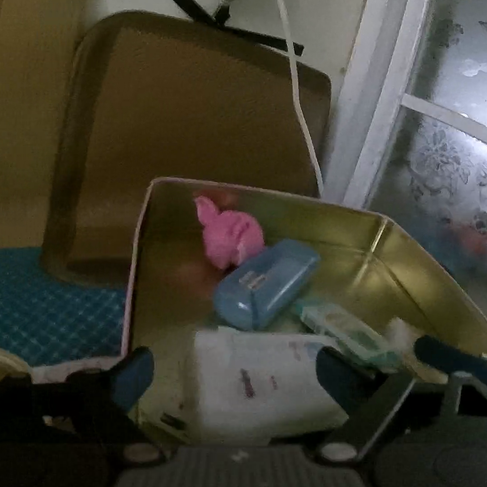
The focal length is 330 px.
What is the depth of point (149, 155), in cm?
33.9
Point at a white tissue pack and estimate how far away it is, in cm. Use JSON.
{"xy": [258, 386], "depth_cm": 16.3}
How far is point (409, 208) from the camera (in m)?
0.45
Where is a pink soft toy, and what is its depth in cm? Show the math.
Location: (228, 236)
Edge pixels: (202, 234), (258, 223)
Size in the image = √((258 - 202)² + (234 - 223)²) = 57 px
True size ≈ 5.3 cm
Depth = focal length · true size / size in the image = 330 · 5.3 / 57 = 30.7 cm
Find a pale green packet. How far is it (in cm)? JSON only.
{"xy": [343, 329], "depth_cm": 25.5}
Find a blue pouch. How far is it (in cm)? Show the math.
Location: (265, 283)
Edge pixels: (244, 261), (287, 306)
Size in the image = √((287 - 244)² + (306 - 261)²) = 62 px
True size ≈ 5.3 cm
Depth = focal length · true size / size in the image = 330 · 5.3 / 62 = 28.2 cm
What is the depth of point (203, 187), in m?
0.32
